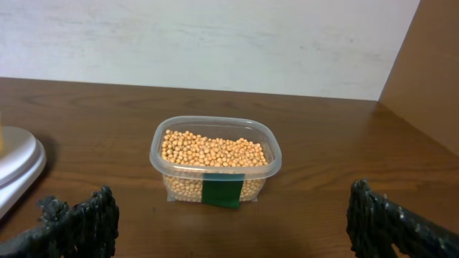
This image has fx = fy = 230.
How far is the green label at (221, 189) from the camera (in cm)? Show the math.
True size ≈ 4.6 cm
Edges: (203, 188), (241, 191)
Size in the image = √((241 − 203)² + (191 − 188)²) = 38 px
Distance from the camera = focal length × true size / size in the image = 230 × 4.6 / 38 = 27.8 cm
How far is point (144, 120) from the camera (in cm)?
46.1
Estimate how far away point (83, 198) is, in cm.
28.8
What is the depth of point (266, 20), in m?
0.544
